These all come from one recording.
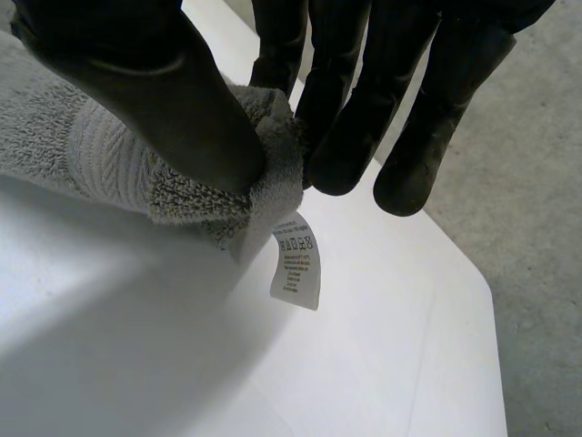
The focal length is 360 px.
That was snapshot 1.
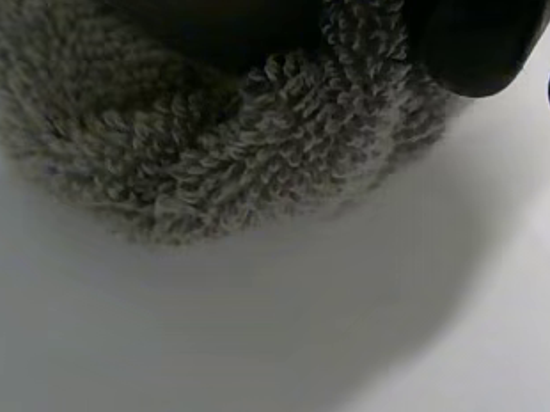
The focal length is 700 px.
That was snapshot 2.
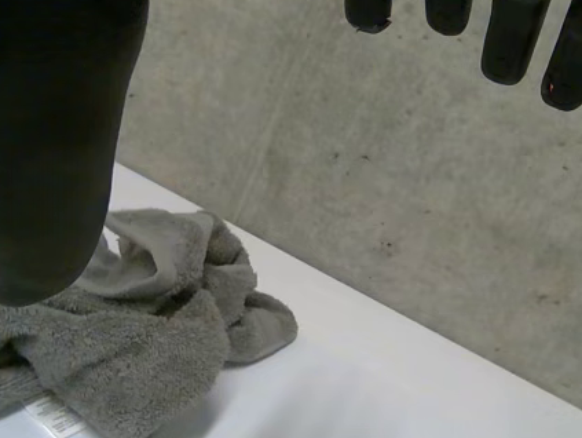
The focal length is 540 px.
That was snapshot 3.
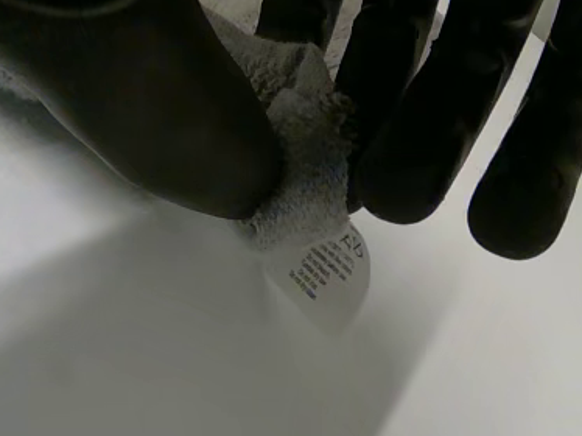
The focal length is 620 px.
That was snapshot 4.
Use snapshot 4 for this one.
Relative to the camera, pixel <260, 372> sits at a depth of 16 cm.
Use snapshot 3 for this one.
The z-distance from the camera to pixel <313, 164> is 72 cm.
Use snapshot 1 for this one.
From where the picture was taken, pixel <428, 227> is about 63 cm away.
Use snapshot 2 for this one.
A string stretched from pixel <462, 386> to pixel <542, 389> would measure 2 cm.
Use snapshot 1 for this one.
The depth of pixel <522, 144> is 58 cm.
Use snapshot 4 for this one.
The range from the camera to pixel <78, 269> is 16 cm.
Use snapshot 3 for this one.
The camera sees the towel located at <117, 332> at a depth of 34 cm.
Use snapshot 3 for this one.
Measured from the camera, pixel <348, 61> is 67 cm away.
